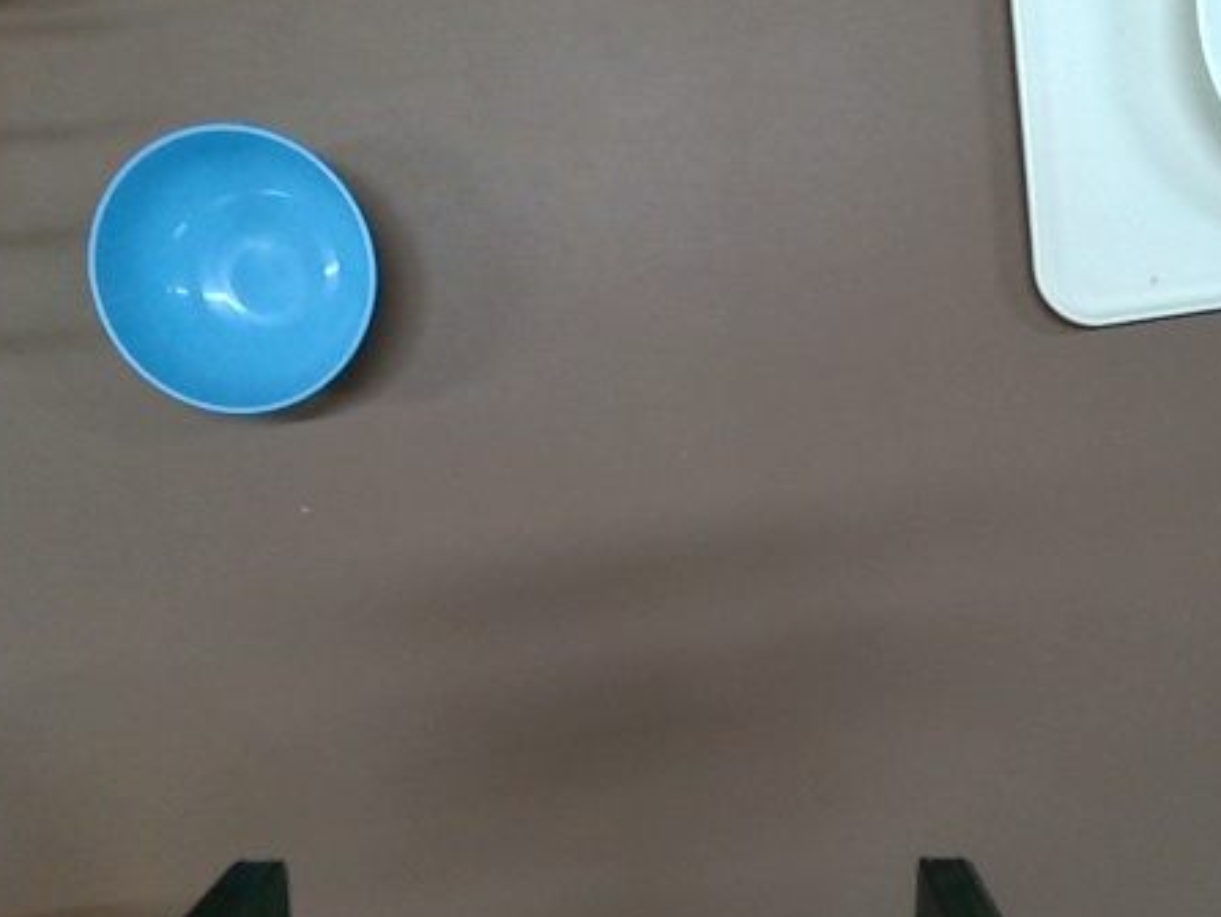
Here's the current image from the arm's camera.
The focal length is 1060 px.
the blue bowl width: 13.1cm
